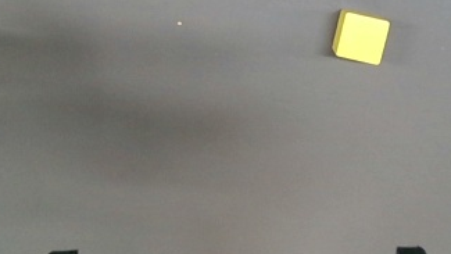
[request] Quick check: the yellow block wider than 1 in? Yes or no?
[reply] yes
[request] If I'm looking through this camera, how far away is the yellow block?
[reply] 23.1 in
